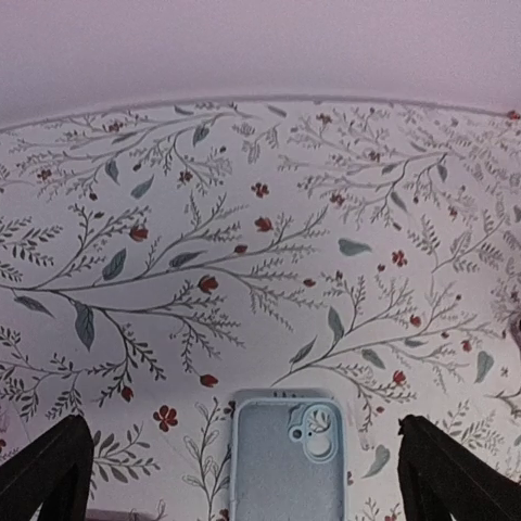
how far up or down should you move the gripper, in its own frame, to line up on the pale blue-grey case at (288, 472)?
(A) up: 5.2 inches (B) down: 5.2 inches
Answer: (B)
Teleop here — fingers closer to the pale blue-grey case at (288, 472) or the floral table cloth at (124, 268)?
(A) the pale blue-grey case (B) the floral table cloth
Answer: (A)
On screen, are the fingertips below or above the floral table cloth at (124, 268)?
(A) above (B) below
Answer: (B)
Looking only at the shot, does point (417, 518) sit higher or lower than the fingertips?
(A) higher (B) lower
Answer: (B)
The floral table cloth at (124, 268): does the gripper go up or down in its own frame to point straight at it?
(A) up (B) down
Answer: (B)
